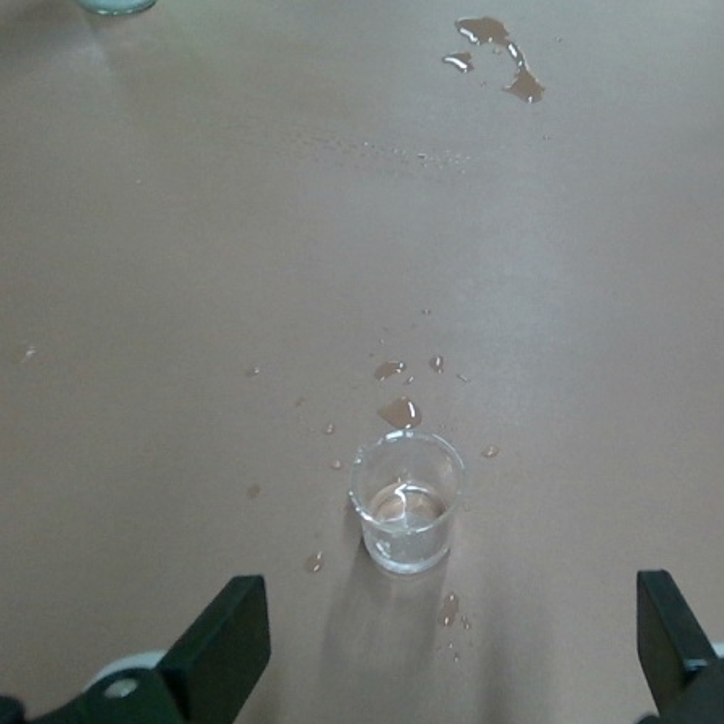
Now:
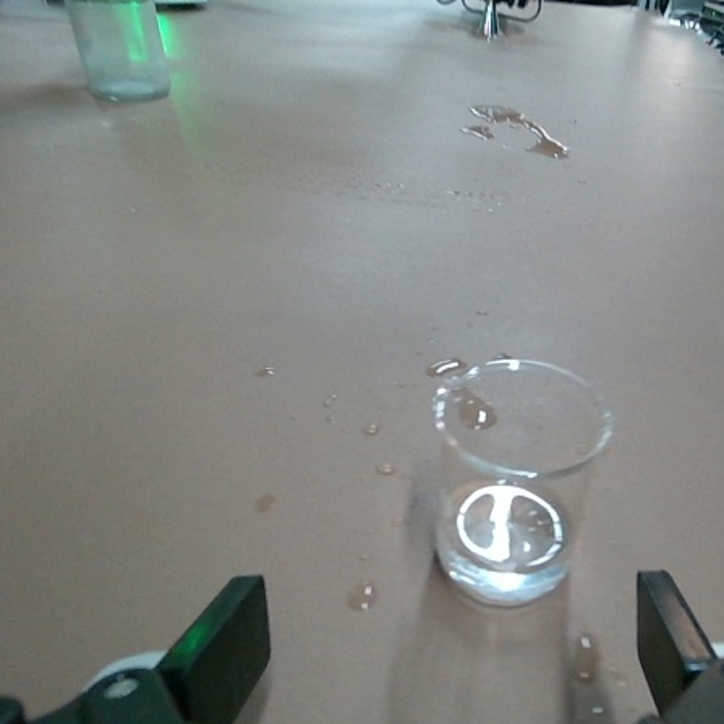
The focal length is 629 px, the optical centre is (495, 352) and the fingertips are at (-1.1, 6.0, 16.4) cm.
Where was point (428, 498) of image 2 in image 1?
[364, 489]
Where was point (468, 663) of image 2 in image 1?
[375, 612]
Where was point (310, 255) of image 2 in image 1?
[288, 240]
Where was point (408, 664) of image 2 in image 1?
[340, 613]
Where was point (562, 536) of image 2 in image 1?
[447, 525]
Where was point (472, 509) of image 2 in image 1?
[388, 505]
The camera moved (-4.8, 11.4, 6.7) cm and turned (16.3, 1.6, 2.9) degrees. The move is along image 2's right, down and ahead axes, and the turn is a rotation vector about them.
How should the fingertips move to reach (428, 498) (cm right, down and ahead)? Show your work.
Match in image 1: (364, 489)
Lens distortion: small
Without the rotation = (364, 489) rotated by (-16.3, -1.6, -2.9) degrees = (342, 705)
Parallax in y = 705 − 498 = 207 px
Pixels from centre = 705 − 352 = 353 px
Depth = (focal length × move down − pixels from centre × move ahead) ÷ parallax = (629 × 11.4 − 353 × 6.7) ÷ 207 = (7170.6 − 2365.1) ÷ 207 = 4805.5 ÷ 207 = 23.2 cm
Right of the camera = (x − centre x) × depth ÷ focal length = (428 − 495) × 23.2 ÷ 629 = -2.5 cm
Down from the camera = (y − centre y) × depth ÷ focal length = (498 − 352) × 23.2 ÷ 629 = 5.4 cm
Offset = (right, down, depth) − fingertips = (-2.5, 5.4, 23.2) − (-1.1, 6.0, 16.4) = (-1.4, -0.6, 6.8) cm
Is that point where the fingertips would close? no
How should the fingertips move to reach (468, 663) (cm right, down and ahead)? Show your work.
Match in image 1: (375, 612)
Lens distortion: small
Without the rotation = (375, 612) rotated by (-16.3, -1.6, -2.9) degrees = (353, 868)
Parallax in y = 868 − 663 = 205 px
Pixels from centre = 868 − 352 = 516 px
Depth = (focal length × move down − pixels from centre × move ahead) ÷ parallax = (629 × 11.4 − 516 × 6.7) ÷ 205 = (7170.6 − 3457.2) ÷ 205 = 3713.4 ÷ 205 = 18.1 cm
Right of the camera = (x − centre x) × depth ÷ focal length = (468 − 495) × 18.1 ÷ 629 = -0.8 cm
Down from the camera = (y − centre y) × depth ÷ focal length = (663 − 352) × 18.1 ÷ 629 = 8.9 cm
Offset = (right, down, depth) − fingertips = (-0.8, 8.9, 18.1) − (-1.1, 6.0, 16.4) = (0.3, 2.9, 1.7) cm
Is that point where the fingertips would close? no
